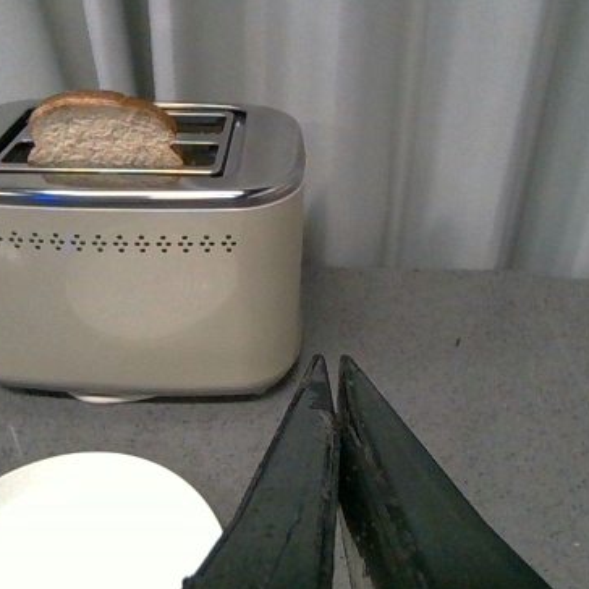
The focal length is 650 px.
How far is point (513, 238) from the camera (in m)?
0.652
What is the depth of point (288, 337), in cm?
47.0
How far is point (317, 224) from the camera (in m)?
0.631
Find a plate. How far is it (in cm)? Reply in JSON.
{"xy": [86, 528], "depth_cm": 39.3}
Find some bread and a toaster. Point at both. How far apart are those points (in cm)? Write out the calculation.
Bread: at (83, 130), depth ≈ 40.1 cm
Toaster: at (107, 283), depth ≈ 41.9 cm
Difference in the image plane ≈ 9.8 cm
Depth difference = 41.9 - 40.1 = 1.8 cm
Distance = sqrt(difference in the image plane^2 + depth difference^2) = sqrt(9.8^2 + 1.8^2) = 10.0 cm
